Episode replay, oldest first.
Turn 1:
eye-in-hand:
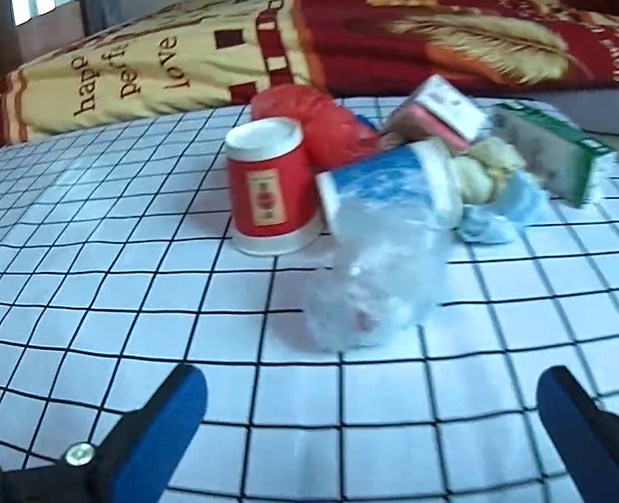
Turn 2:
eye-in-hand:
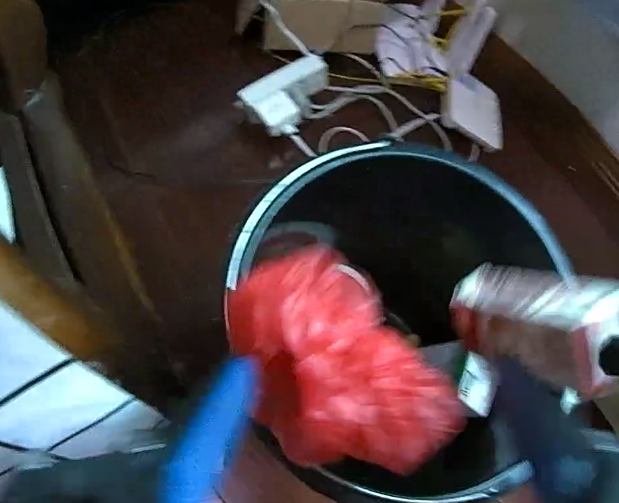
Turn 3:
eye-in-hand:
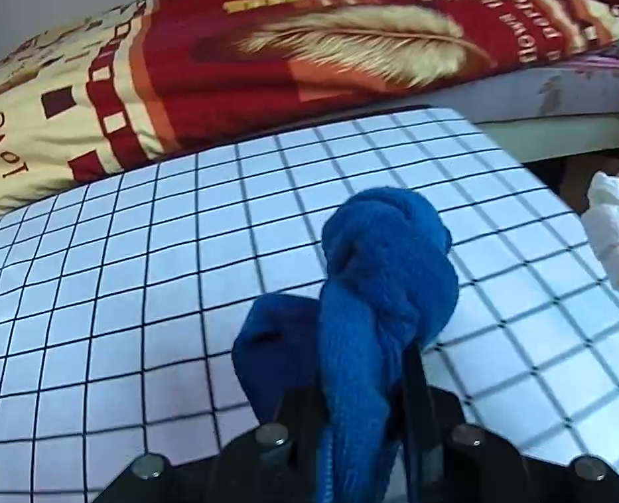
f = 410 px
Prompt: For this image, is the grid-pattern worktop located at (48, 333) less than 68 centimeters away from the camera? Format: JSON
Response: {"answer": true}

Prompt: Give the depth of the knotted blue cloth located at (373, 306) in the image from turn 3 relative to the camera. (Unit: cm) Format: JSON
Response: {"answer_cm": 10.6}

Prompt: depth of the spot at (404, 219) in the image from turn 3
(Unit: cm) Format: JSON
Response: {"answer_cm": 12.0}

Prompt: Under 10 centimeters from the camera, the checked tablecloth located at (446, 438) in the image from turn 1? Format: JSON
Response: {"answer": false}

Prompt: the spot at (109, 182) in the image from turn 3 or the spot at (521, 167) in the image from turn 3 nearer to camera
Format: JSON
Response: {"answer": "spot at (521, 167) in the image from turn 3"}

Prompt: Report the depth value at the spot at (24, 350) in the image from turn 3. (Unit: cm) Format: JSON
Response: {"answer_cm": 26.2}

